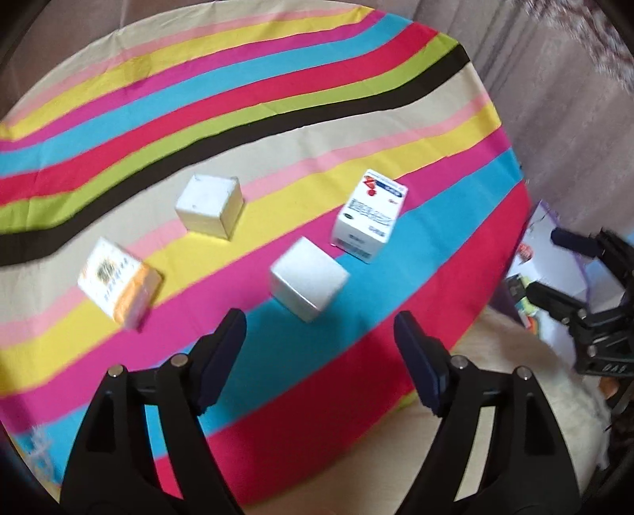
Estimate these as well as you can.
> Can you tell me whether the striped cloth located at (277,98) or the spot at pixel (204,361) is closer to the camera?
Looks like the spot at pixel (204,361).
> Is it the spot at pixel (405,330) or the spot at pixel (304,121) that's closer to the camera?
It's the spot at pixel (405,330).
> What is the depth value of the spot at pixel (495,183) (millimeters)?
I'd estimate 318 mm.
> So which is further, the spot at pixel (281,67) or the spot at pixel (509,114)?
Looks like the spot at pixel (509,114).
> Find the depth of the spot at pixel (260,147). Give it in millimeters.
Estimated at 256 mm.
